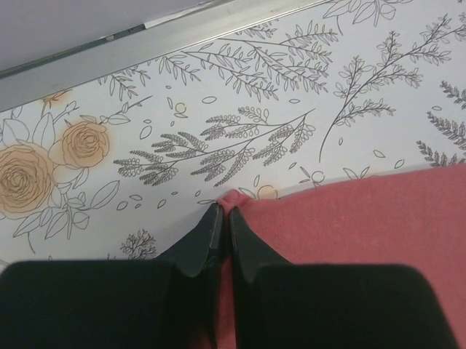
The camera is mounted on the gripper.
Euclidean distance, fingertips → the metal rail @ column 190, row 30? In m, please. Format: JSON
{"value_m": 0.113}
